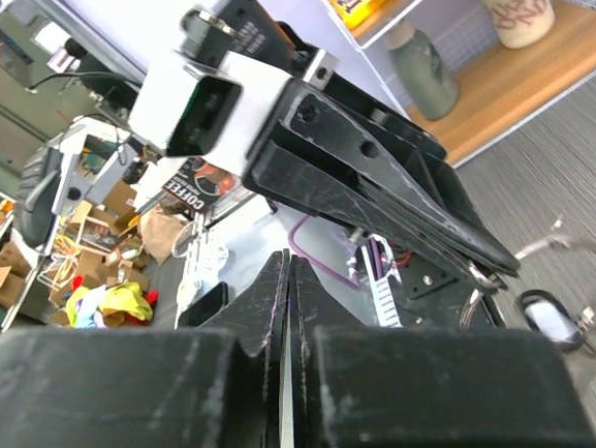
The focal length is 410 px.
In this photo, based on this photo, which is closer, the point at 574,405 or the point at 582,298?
the point at 574,405

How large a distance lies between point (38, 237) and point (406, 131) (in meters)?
0.48

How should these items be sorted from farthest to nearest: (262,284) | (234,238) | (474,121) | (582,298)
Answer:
(234,238)
(474,121)
(582,298)
(262,284)

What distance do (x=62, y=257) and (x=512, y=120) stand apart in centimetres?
352.2

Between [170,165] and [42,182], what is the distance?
0.49m

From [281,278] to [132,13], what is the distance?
0.68 metres

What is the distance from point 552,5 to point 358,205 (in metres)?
0.65

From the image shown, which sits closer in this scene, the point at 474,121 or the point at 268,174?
the point at 268,174

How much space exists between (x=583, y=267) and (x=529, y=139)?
0.663ft

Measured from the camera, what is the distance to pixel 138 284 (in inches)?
108.02

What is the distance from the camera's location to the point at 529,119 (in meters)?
0.55

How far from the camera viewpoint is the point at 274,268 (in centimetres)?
12.3

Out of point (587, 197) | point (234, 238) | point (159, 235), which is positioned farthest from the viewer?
point (159, 235)

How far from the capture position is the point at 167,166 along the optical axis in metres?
1.00

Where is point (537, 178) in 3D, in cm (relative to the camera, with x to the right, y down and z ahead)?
(29.7, -5.6, 49.8)

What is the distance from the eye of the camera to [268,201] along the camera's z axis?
0.87 meters

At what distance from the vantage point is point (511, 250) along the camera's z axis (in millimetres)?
470

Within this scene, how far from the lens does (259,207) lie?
89.9cm

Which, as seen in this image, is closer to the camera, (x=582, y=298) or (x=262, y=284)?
(x=262, y=284)

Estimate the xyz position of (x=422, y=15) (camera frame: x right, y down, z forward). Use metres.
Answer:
(0.198, -0.330, 0.631)

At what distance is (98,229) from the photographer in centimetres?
334.0

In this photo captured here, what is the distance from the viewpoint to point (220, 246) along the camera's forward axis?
0.90 m

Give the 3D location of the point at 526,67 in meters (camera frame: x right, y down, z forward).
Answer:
(0.339, -0.232, 0.592)
